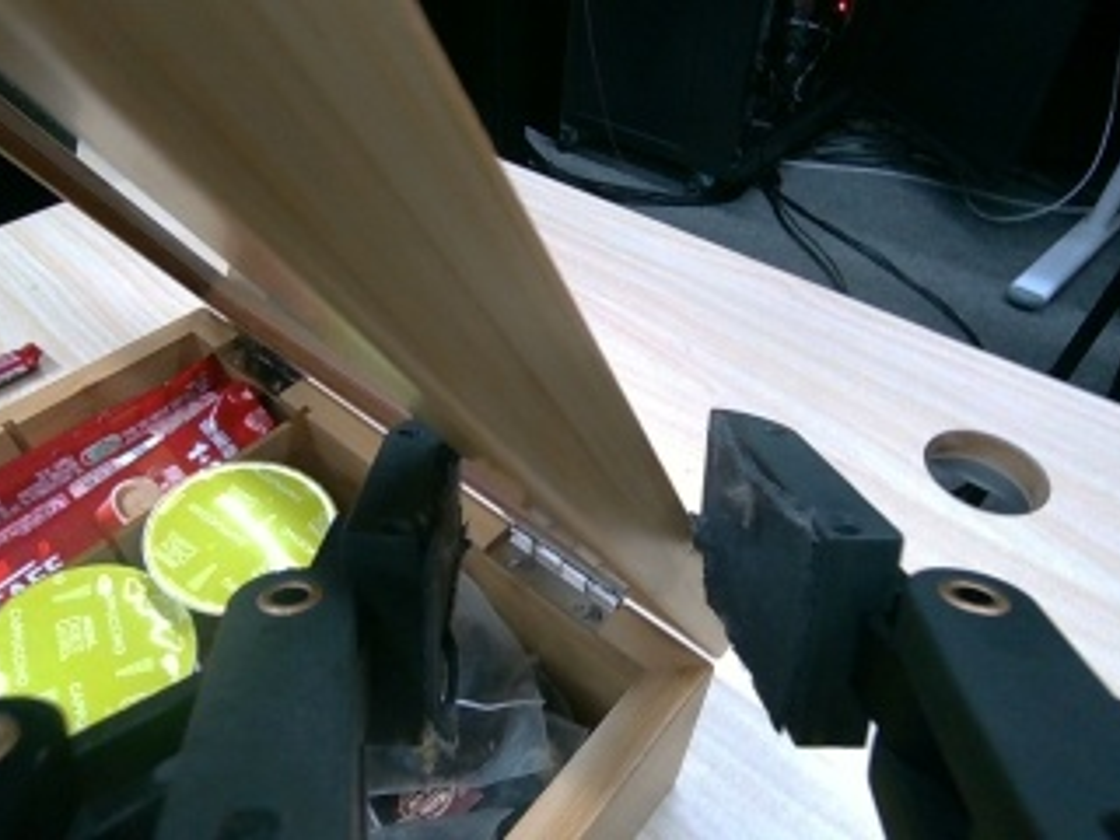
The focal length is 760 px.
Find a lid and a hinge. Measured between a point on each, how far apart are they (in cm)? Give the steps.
Lid: pixel (278, 113), depth ≈ 4.4 cm
Hinge: pixel (575, 586), depth ≈ 20.2 cm
Offset in the image plane ≈ 6.9 cm
Depth offset = 20.2 - 4.4 = 15.8 cm
Total distance = sqrt(offset in the image plane^2 + depth offset^2) = sqrt(6.9^2 + 15.8^2) = 17.2 cm
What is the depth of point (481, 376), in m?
0.06
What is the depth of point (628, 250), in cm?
46.4
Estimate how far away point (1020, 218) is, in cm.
172.1
